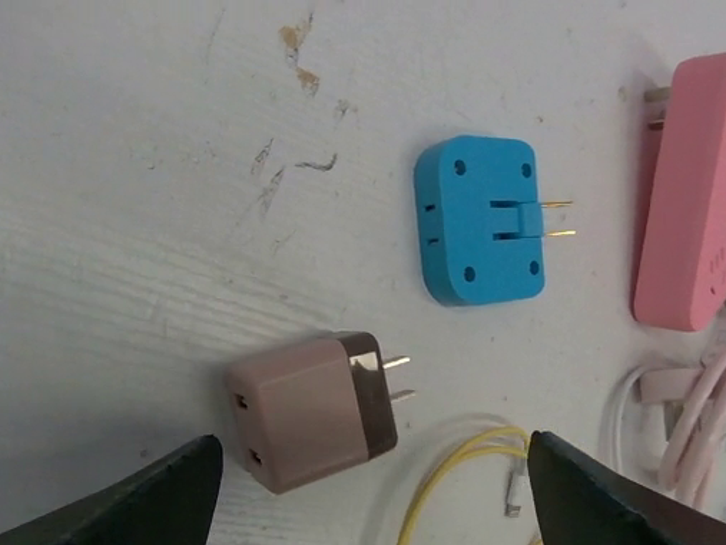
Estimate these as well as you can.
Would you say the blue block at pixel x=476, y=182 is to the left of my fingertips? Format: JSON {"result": false}
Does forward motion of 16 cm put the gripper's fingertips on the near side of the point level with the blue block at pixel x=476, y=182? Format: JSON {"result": false}
